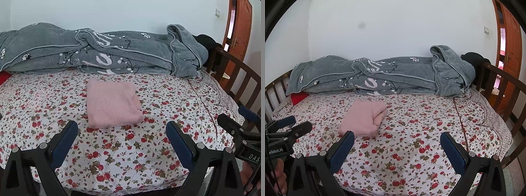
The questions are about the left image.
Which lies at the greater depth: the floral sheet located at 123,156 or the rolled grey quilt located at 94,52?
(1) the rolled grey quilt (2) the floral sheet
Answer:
1
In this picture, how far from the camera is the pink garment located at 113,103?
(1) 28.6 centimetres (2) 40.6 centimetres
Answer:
2
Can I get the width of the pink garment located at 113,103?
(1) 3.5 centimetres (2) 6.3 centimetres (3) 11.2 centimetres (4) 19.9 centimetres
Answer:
4
